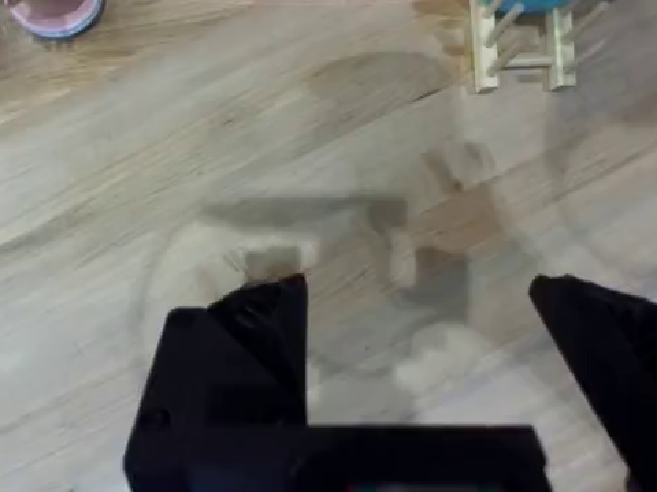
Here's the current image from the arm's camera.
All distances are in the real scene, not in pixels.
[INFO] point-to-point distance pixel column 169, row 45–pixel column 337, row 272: 0.24 m
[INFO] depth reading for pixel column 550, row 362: 0.44 m
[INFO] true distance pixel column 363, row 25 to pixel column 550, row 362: 0.34 m
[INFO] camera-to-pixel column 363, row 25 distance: 0.44 m
